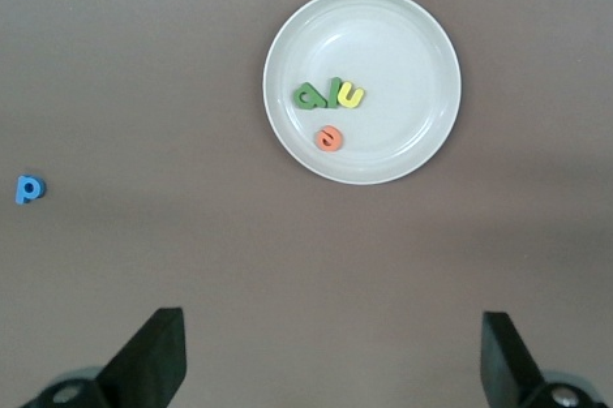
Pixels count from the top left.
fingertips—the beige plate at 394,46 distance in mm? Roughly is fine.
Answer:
388 mm.
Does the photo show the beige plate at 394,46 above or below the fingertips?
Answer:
Above.
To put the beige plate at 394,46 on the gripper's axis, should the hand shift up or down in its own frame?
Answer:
Up.
